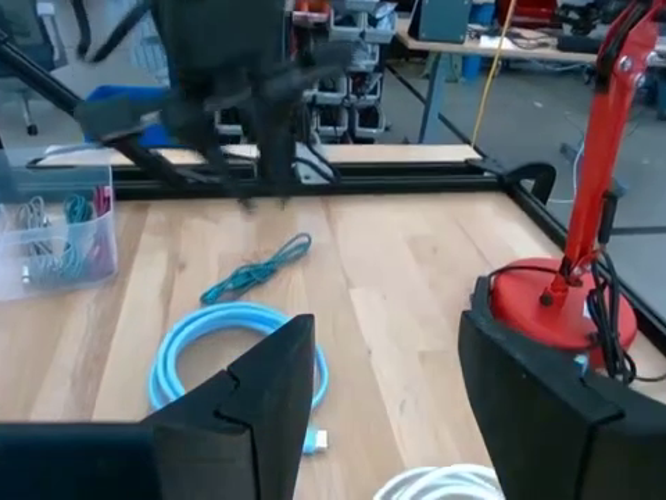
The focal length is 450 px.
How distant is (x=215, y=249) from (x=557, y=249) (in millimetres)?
445

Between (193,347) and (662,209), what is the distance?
3043 mm

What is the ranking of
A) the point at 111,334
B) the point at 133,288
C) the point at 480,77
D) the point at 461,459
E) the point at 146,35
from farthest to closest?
1. the point at 480,77
2. the point at 146,35
3. the point at 133,288
4. the point at 111,334
5. the point at 461,459

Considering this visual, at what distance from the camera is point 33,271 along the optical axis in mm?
442

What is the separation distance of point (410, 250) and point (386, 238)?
0.125 ft

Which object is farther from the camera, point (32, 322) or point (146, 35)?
point (146, 35)

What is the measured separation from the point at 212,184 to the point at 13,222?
9.62 inches

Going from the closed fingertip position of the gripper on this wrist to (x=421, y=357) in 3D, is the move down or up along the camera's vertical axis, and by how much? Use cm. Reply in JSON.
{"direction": "down", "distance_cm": 8.3}

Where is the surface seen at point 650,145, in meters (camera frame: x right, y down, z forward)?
(2.501, -0.827, 3.466)

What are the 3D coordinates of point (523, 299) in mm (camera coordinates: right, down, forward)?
(199, 51, 462)

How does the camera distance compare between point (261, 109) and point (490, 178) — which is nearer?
point (261, 109)

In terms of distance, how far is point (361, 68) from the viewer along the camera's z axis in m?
2.234

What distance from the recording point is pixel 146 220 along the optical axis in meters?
0.589

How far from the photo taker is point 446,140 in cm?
322.0

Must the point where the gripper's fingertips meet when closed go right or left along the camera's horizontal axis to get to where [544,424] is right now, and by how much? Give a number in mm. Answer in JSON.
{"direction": "right", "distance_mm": 20}

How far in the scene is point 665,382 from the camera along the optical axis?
41.5 centimetres

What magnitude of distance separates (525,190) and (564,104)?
13.585 feet

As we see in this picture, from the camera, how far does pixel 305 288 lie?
0.497 metres

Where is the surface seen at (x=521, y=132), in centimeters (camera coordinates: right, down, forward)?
(147.4, -91.9, 348.2)

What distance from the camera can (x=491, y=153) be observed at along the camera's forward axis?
3083 millimetres

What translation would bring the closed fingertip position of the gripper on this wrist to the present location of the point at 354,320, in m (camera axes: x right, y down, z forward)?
(0.010, 0.053, 0.352)

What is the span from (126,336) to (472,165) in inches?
22.95

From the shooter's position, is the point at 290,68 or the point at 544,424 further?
the point at 290,68

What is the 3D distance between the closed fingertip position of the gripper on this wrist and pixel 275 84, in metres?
0.230

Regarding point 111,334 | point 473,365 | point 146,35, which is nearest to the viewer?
point 473,365

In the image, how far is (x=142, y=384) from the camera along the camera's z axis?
0.381 m

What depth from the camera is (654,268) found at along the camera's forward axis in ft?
6.837
